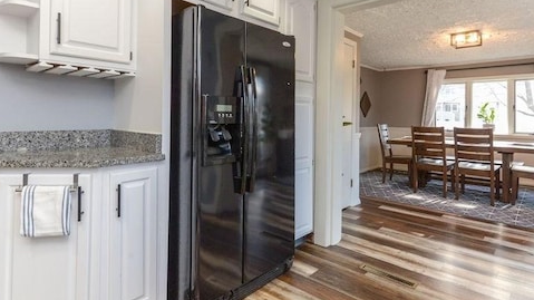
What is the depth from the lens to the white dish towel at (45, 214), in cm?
139.7
